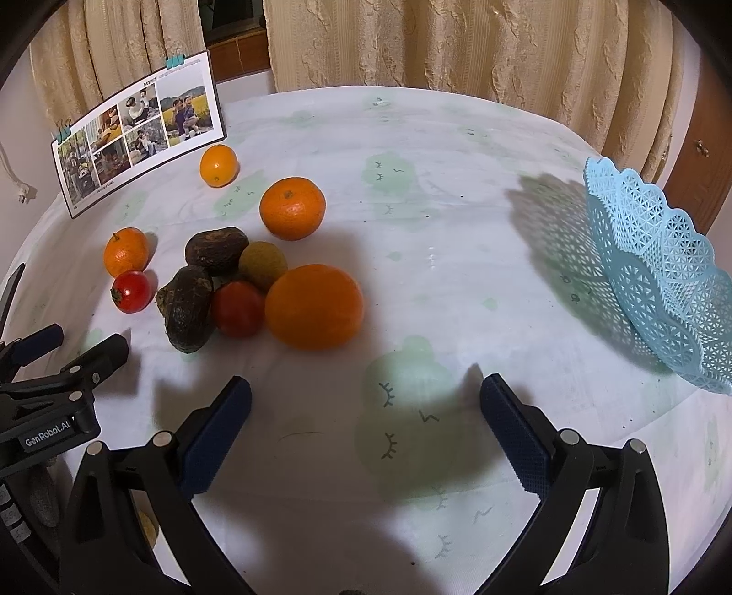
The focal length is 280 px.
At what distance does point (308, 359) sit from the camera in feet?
0.402

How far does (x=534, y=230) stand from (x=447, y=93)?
0.321 meters

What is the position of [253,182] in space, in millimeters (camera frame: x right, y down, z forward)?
(-95, -103, 217)

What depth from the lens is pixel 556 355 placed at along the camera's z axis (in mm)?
117

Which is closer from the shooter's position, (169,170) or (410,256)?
(410,256)

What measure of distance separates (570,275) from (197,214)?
0.926 feet

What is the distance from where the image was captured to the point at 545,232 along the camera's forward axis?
171 mm

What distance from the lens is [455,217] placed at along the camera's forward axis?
17.8cm

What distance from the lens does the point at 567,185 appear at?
218 millimetres

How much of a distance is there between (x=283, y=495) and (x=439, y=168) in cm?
25.3

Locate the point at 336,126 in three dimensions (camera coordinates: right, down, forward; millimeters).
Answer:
(-31, -206, 286)

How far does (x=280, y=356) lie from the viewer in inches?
4.87

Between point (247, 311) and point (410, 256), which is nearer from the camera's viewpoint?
point (247, 311)

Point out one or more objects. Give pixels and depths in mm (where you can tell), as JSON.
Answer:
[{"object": "photo board", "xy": [137, 133]}, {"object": "large orange", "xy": [315, 306], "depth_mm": 106}, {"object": "red tomato-like fruit", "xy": [238, 308], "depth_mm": 118}, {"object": "blue lattice basket", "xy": [659, 284]}]

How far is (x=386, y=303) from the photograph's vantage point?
0.139 metres

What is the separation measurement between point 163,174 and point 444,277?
34.8cm

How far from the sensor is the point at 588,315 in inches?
5.07

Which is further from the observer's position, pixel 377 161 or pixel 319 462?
pixel 377 161
